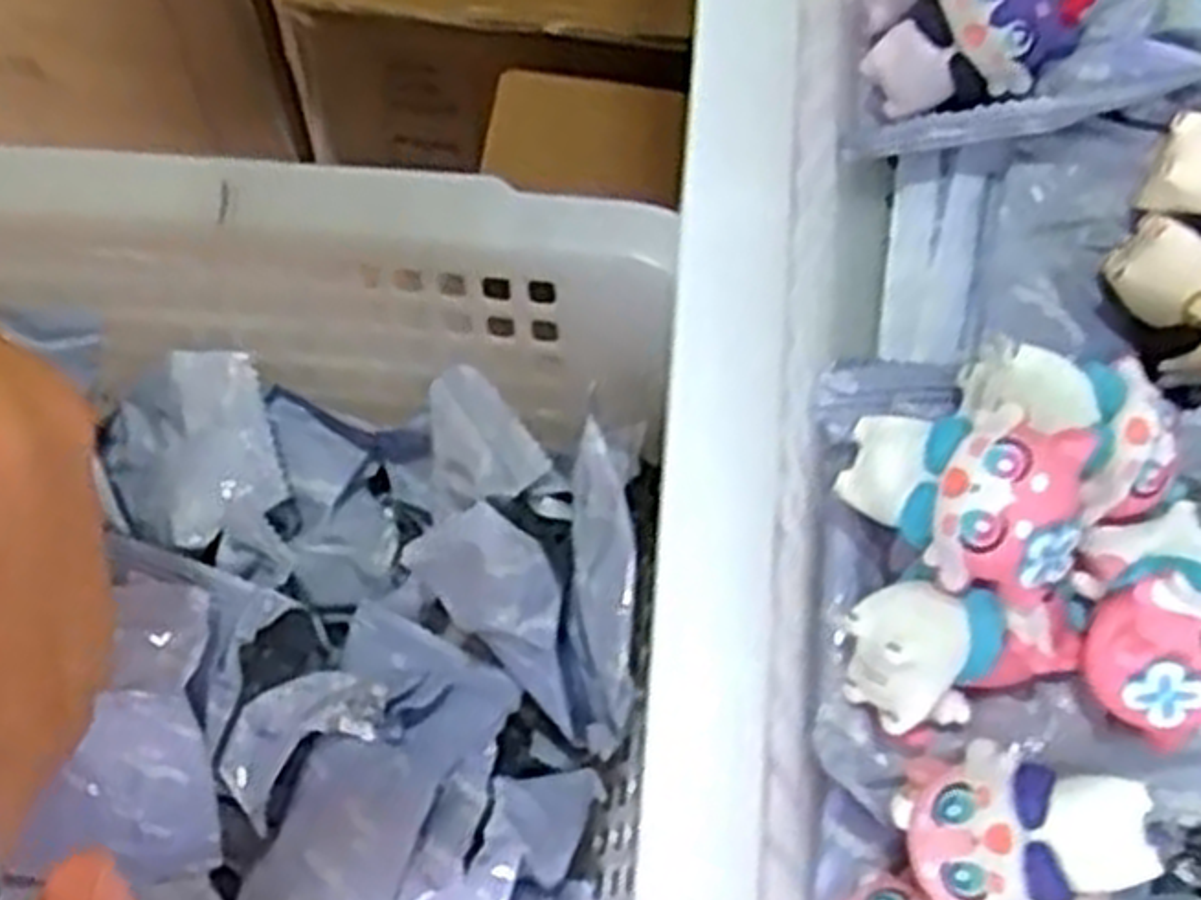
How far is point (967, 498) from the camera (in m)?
0.221
